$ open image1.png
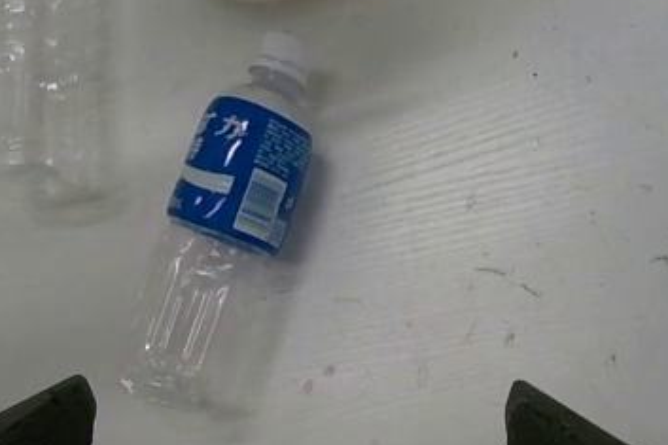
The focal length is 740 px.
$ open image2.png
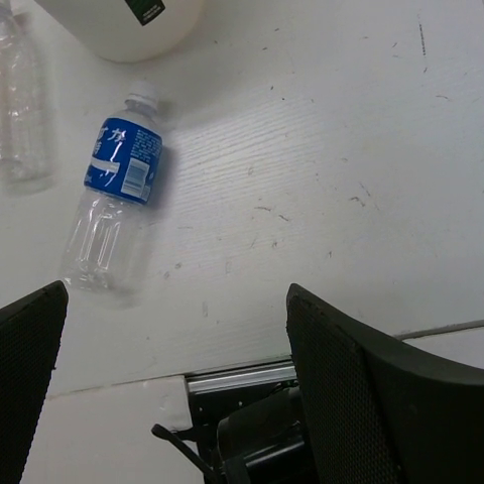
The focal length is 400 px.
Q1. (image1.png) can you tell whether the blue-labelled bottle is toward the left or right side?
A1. left

